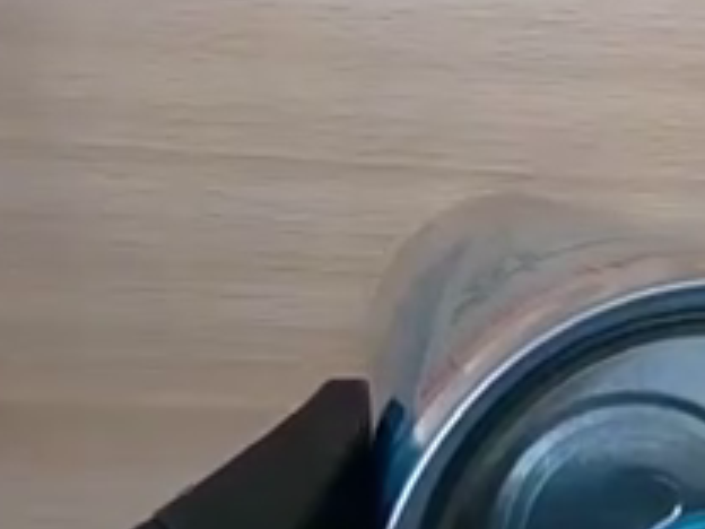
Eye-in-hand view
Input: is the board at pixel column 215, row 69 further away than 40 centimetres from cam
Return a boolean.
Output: False
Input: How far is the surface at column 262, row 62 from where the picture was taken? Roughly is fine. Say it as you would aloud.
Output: Twenty centimetres.
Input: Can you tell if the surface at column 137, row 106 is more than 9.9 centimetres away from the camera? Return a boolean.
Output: True
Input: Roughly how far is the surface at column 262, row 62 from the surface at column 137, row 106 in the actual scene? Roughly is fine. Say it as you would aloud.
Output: Two centimetres.
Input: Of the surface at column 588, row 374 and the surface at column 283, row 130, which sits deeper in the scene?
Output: The surface at column 283, row 130.
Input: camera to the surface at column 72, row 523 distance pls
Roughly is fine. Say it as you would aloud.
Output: Twenty-one centimetres.
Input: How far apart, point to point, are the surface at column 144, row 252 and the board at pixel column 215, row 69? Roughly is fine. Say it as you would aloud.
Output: Four centimetres.
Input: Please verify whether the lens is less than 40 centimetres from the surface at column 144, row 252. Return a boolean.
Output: True
